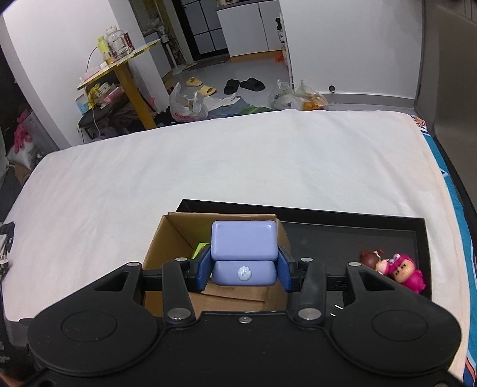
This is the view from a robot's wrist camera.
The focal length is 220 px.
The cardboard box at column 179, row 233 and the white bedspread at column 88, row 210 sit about 39.1 centimetres from each other.
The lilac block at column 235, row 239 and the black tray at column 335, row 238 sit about 23.0 centimetres from each other.
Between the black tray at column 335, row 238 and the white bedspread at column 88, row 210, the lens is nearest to the black tray.
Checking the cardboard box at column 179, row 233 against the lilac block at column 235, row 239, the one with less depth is the lilac block.
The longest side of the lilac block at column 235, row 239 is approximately 3.7 centimetres.
